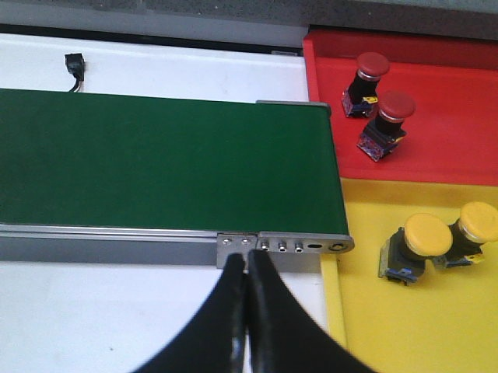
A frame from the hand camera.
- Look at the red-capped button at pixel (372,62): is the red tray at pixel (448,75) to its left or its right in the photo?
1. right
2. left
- 1
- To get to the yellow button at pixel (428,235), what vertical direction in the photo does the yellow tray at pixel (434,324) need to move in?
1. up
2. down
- 1
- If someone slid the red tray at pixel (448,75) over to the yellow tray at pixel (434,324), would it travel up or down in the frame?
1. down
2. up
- 1
